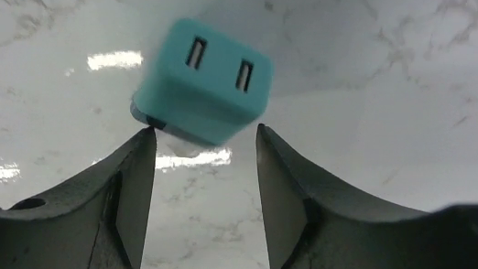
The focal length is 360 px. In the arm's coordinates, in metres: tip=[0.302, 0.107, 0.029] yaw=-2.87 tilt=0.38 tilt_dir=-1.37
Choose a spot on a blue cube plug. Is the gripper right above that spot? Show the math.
Blue cube plug: pixel (204, 90)
Spot straight below the gripper: (203, 108)
Error right in the picture ≈ 0.000 m
Error up in the picture ≈ 0.034 m
Picture right, in the arm's axes = (cos(yaw), sin(yaw)) = (cos(-2.87), sin(-2.87)) = (-0.963, -0.268)
Picture up, in the arm's axes = (-sin(yaw), cos(yaw)) = (0.268, -0.963)
Move = error right · picture right + error up · picture up = 0.000 · (-0.963, -0.268) + 0.034 · (0.268, -0.963) = (0.009, -0.033) m
Goal = tip + move = (0.302, 0.107) + (0.009, -0.033) = (0.311, 0.074) m
Length of the move = √(0.009² + (-0.033)²) = 0.034 m
Lined up (within 0.02 m)? 0.034 ≥ 0.02, so no
